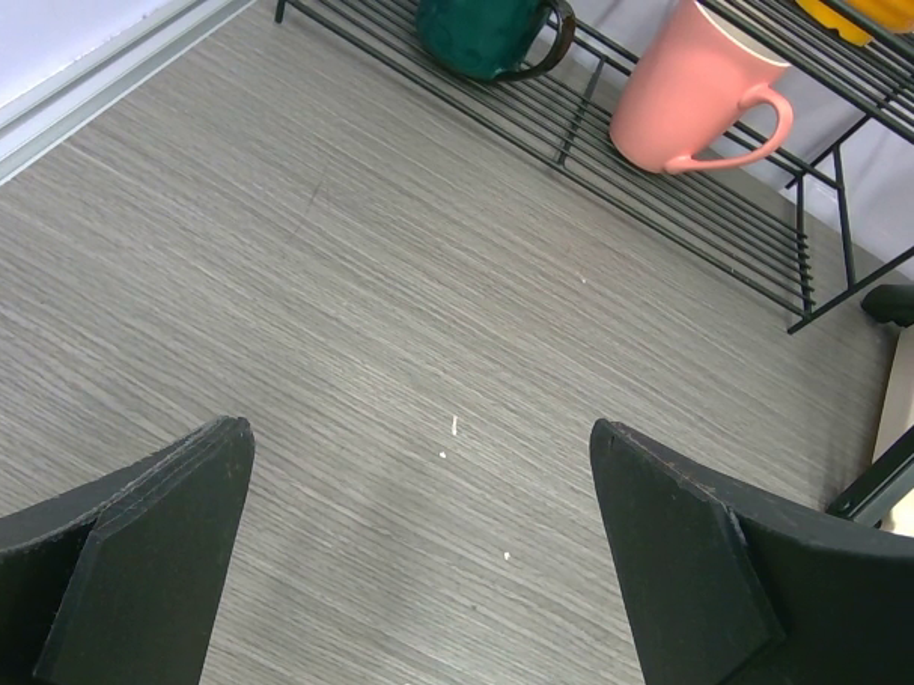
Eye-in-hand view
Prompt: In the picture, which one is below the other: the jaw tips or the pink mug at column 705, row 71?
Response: In the picture, the jaw tips are below the pink mug at column 705, row 71.

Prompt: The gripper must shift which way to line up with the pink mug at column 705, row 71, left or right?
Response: Hmm, right.

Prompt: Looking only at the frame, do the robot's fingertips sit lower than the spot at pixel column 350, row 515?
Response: No.

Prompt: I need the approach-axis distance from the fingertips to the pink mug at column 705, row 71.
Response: 27.8 cm more.

